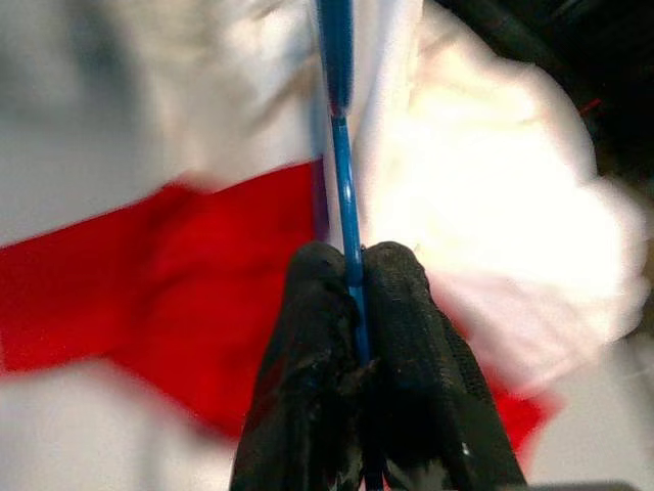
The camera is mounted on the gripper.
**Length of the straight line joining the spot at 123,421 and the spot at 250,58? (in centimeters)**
roughly 18.7 cm

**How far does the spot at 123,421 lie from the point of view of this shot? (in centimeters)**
roughly 14.8 cm

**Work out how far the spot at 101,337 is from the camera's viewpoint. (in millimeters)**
roughly 143 mm

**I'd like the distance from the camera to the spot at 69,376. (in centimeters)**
roughly 14.4 cm

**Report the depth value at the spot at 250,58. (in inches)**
roughly 9.0 in

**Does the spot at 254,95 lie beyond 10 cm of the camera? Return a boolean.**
true

